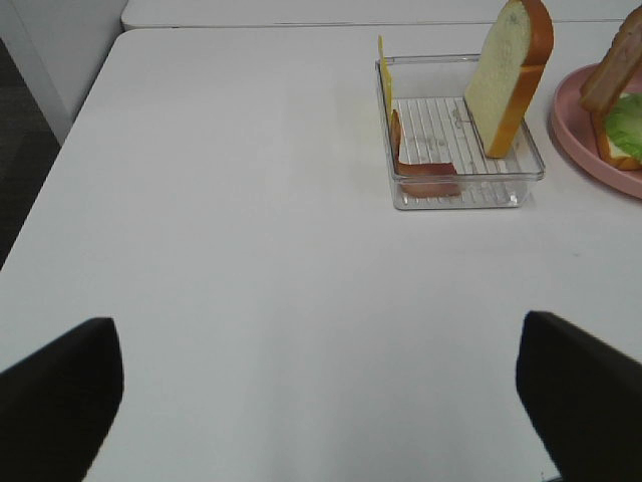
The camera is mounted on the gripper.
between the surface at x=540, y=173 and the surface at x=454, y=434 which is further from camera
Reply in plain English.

The surface at x=540, y=173 lies farther out.

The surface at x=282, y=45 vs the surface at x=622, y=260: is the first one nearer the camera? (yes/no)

No

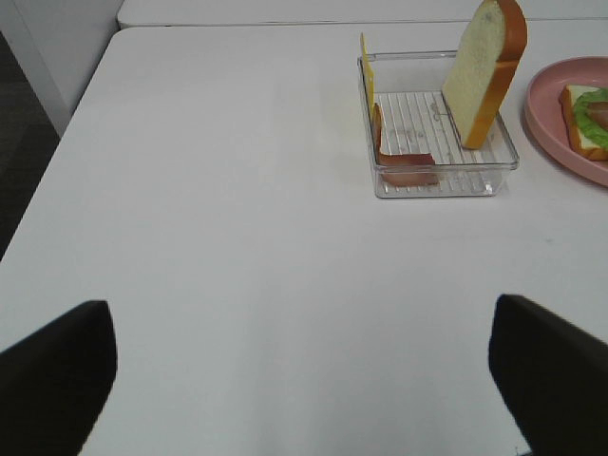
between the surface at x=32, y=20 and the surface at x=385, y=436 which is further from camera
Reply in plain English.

The surface at x=32, y=20 lies farther out.

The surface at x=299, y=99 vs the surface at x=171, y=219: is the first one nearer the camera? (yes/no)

No

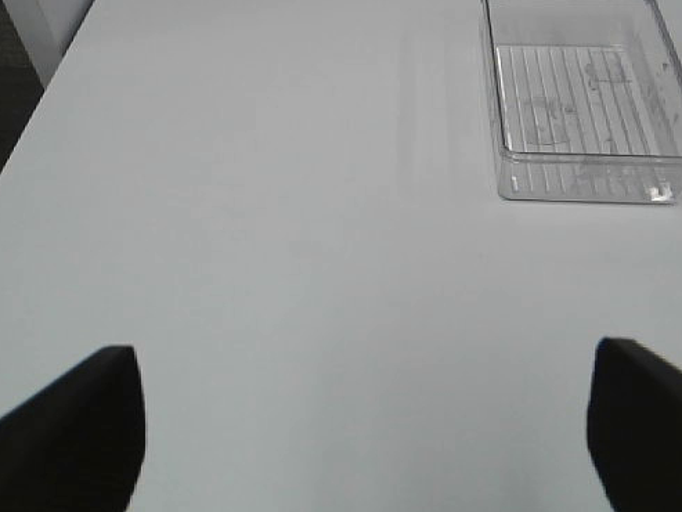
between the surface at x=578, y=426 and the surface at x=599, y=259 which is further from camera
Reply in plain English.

The surface at x=599, y=259 lies farther out.

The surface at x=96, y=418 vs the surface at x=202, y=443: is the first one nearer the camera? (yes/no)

Yes

